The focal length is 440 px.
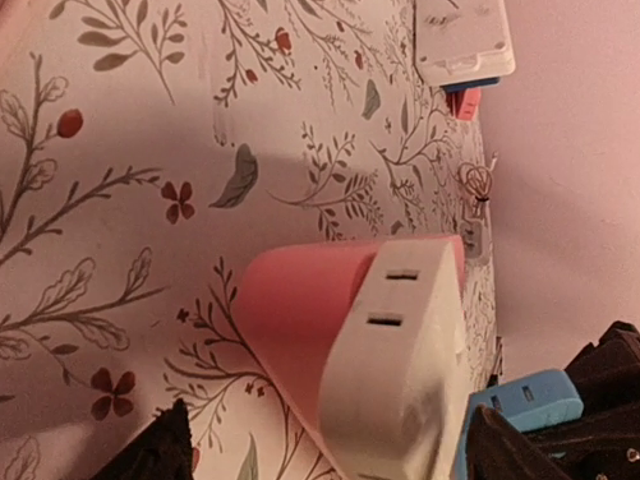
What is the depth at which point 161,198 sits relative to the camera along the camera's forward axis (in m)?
0.112

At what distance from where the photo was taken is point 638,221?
569 mm

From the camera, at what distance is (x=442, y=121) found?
0.394 meters

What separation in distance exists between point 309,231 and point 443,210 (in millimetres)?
230

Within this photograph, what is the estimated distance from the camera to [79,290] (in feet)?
0.291

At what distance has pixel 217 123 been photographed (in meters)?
0.131

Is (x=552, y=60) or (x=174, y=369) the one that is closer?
(x=174, y=369)

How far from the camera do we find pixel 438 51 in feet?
1.027

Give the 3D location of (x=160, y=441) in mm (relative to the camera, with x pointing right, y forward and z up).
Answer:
(-32, 79, -41)

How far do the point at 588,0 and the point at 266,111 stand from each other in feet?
2.259

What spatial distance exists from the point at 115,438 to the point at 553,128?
27.98 inches

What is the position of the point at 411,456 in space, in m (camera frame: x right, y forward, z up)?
(0.019, 0.084, -0.047)

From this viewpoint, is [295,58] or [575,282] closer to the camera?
[295,58]

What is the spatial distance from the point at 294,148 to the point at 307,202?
22mm

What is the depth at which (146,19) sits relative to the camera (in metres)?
0.104

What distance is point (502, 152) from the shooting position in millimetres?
664

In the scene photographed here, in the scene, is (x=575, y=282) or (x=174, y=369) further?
(x=575, y=282)

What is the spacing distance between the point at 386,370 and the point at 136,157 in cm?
7.9

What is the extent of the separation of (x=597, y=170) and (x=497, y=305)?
286 mm

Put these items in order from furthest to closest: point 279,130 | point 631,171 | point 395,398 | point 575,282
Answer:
point 575,282 > point 631,171 > point 279,130 > point 395,398

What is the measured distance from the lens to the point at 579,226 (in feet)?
2.039

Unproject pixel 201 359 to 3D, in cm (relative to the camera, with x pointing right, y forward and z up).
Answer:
(-3.5, 12.1, -3.5)

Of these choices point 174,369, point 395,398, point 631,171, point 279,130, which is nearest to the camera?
point 395,398
